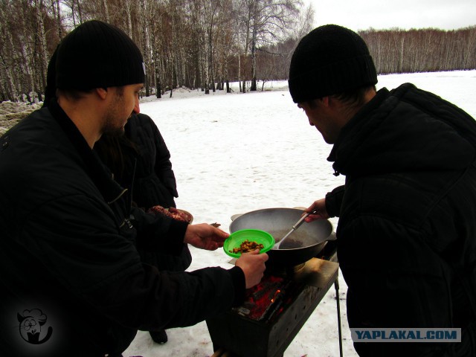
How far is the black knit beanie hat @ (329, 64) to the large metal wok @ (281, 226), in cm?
73 centimetres
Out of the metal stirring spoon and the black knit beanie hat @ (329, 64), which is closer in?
The black knit beanie hat
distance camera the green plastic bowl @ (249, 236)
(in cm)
143 centimetres
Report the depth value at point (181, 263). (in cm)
188 centimetres
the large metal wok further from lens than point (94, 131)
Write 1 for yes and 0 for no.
1
